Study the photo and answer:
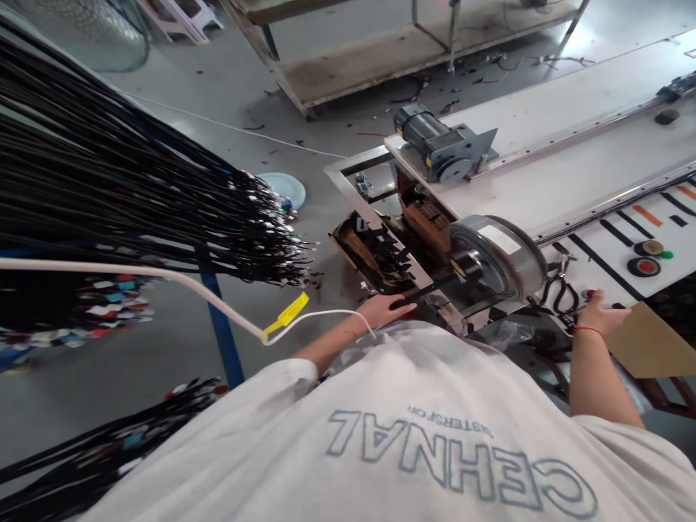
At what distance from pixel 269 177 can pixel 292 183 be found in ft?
0.76

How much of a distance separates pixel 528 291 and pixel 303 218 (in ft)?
5.37

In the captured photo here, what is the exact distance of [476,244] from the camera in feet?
1.09

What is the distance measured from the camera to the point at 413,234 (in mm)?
1013

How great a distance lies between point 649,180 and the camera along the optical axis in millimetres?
369

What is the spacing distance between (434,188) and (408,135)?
0.556ft

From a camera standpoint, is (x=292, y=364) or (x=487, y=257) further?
(x=292, y=364)

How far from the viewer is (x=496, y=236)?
0.963 feet

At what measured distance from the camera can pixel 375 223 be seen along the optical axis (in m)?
0.59

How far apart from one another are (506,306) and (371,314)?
0.30 metres

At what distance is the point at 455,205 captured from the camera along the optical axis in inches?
20.58

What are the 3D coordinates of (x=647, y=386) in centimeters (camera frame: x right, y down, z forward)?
(125.8, 72.9, 65.3)

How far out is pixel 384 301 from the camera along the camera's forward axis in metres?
0.47

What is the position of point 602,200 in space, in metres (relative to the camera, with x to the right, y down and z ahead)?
(0.606, -0.196, 0.398)

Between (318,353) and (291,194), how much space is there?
1626mm

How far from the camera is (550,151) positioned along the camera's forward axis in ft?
1.53

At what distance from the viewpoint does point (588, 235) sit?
405mm

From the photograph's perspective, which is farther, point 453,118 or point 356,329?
point 453,118

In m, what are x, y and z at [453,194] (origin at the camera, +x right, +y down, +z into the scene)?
(0.263, -0.225, 0.533)

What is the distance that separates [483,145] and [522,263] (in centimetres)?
41.1

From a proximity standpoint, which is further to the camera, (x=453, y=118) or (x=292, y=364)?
(x=453, y=118)
